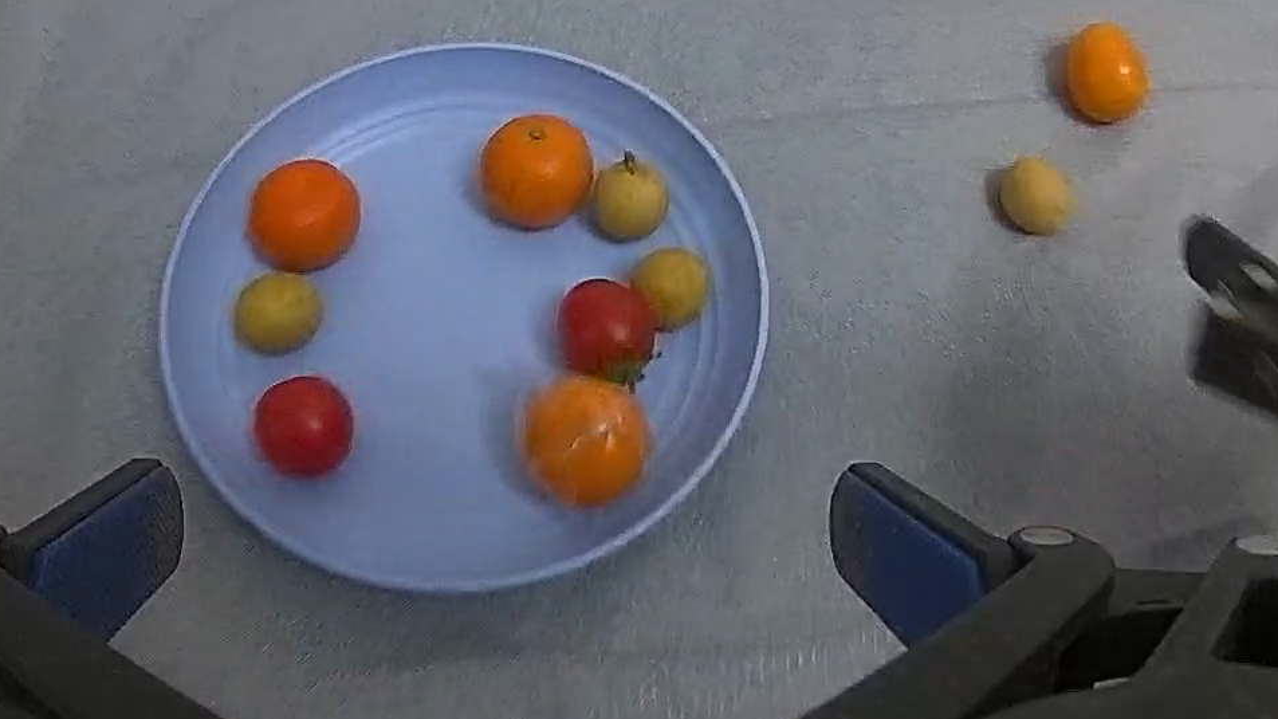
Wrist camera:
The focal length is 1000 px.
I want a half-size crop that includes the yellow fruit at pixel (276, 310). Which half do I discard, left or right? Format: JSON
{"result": "right"}
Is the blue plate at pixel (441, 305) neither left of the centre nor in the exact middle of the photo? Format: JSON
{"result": "no"}
